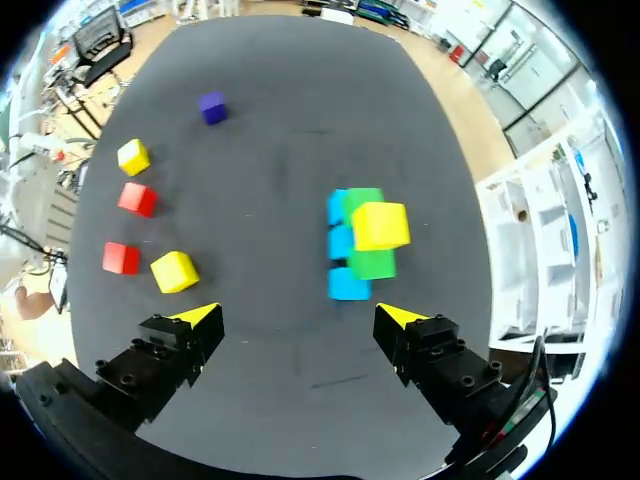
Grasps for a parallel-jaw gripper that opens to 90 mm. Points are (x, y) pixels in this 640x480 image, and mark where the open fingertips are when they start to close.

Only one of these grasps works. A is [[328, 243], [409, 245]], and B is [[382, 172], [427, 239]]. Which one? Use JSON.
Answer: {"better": "A", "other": "misses"}

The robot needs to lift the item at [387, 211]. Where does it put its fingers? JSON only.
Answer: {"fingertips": [[334, 264], [405, 214]]}

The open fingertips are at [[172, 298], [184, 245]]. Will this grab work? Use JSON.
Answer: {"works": true}

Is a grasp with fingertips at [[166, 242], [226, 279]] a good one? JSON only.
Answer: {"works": false, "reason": "slips"}

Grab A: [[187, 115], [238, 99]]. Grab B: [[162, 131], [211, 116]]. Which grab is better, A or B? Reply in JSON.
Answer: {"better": "A", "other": "finger_hits_object"}

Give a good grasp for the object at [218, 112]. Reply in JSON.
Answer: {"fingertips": [[196, 119], [231, 105]]}

